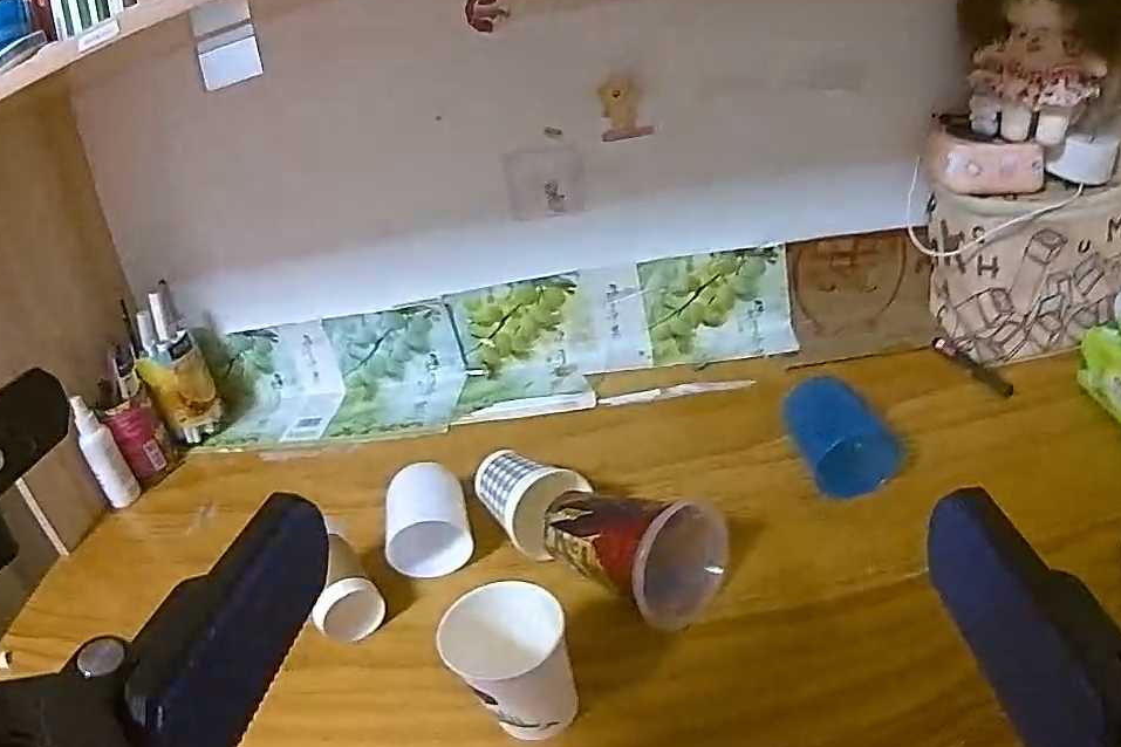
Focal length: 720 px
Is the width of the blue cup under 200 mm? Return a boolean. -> true
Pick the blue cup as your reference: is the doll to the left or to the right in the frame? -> right
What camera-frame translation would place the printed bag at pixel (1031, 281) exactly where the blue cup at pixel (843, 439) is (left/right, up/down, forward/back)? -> left: 216 mm, down: 118 mm and back: 92 mm
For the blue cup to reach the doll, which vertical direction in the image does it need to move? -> up
